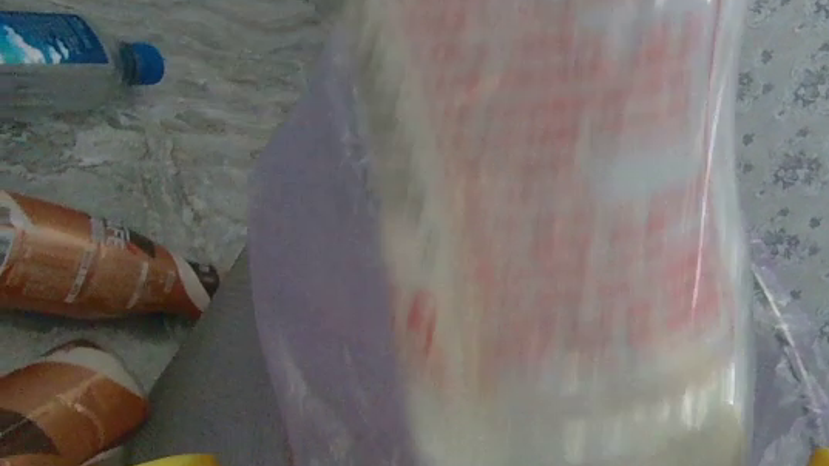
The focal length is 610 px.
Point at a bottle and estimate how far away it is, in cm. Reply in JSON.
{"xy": [59, 65], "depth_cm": 37.8}
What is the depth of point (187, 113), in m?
0.50
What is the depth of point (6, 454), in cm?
24.7
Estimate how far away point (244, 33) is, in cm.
61.1
